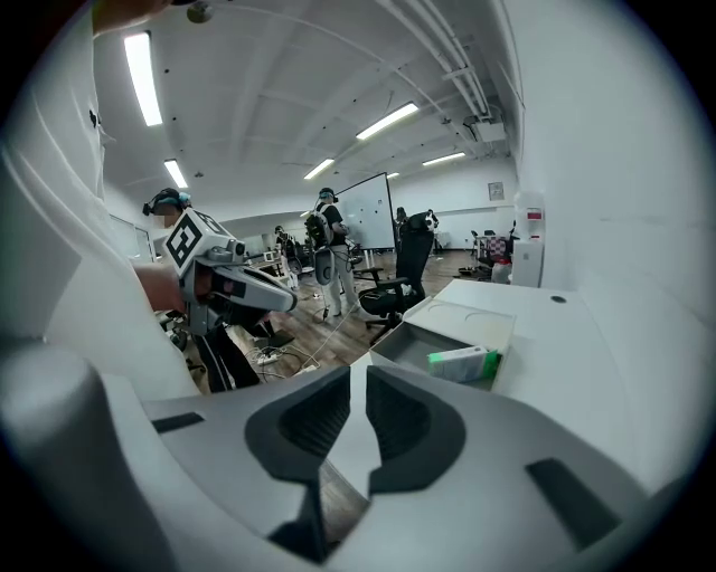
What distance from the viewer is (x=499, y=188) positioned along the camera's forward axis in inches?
148.38

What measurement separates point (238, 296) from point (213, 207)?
5.785 meters

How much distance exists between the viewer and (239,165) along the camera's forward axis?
3.601 m

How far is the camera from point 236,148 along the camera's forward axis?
2737 millimetres

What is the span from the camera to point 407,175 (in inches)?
212.12

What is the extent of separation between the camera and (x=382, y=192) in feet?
5.993

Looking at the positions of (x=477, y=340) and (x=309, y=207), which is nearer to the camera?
(x=477, y=340)

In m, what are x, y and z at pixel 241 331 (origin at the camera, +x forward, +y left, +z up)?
(2.215, 1.774, -0.715)

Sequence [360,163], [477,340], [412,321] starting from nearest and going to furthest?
[477,340], [412,321], [360,163]

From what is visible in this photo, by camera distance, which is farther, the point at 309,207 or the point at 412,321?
the point at 309,207

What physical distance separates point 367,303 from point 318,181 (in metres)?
5.321

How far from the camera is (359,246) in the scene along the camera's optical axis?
234.2cm

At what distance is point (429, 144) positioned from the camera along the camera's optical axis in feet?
12.377

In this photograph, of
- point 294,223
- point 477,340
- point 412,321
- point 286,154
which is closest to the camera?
point 477,340

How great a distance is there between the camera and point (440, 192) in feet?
16.190

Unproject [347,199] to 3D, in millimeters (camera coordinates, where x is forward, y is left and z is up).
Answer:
(2279, 159, 1220)

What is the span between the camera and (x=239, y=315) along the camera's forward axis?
0.213 m

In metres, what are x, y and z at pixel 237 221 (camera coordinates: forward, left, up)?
(4.393, 3.711, 1.923)

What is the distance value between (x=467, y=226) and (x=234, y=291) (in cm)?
621.3

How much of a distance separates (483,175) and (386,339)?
20.293ft

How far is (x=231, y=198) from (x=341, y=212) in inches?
157.75

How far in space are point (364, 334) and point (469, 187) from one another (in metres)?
5.573

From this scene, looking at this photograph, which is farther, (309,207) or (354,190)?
(309,207)
